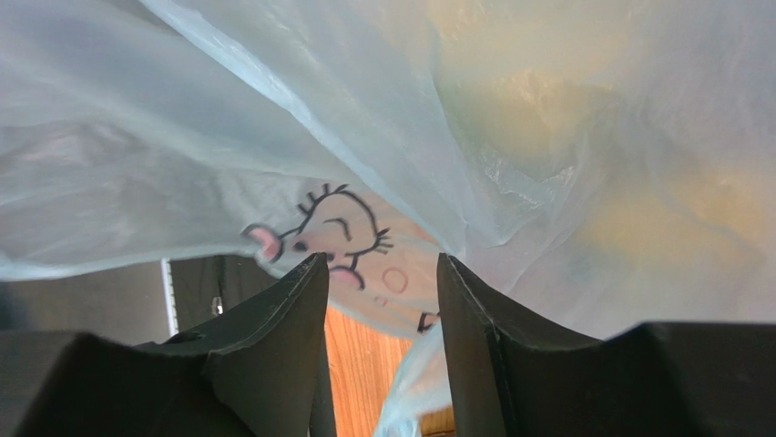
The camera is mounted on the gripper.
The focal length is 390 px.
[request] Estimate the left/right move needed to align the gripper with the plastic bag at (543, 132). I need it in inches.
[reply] It comes to 3.6 in right.
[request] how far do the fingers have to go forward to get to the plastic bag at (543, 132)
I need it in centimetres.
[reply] About 9.7 cm along the axis.
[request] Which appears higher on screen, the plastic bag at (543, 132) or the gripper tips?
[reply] The plastic bag at (543, 132) is higher in the picture.
